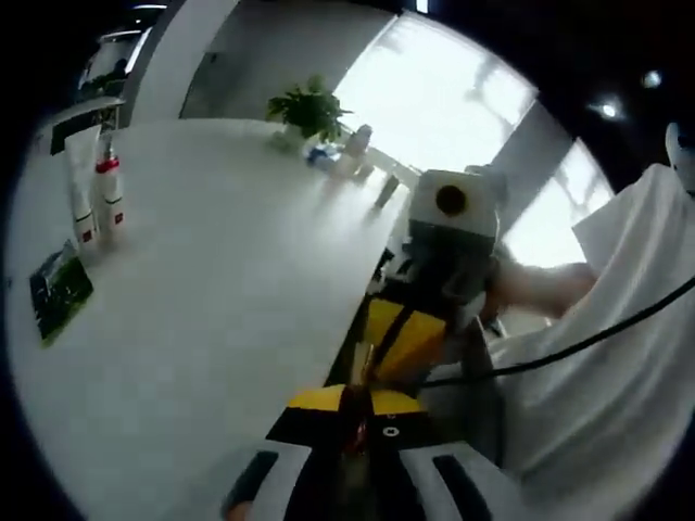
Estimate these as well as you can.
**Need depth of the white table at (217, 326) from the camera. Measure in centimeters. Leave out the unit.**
23.9

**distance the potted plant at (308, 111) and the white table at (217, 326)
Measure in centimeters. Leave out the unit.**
96.5

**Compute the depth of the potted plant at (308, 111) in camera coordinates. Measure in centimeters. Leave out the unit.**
77.8

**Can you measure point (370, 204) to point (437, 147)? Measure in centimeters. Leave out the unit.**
153.5

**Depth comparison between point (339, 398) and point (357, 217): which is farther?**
point (357, 217)

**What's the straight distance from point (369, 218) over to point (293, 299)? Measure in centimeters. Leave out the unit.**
48.5

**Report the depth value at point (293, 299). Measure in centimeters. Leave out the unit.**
33.8

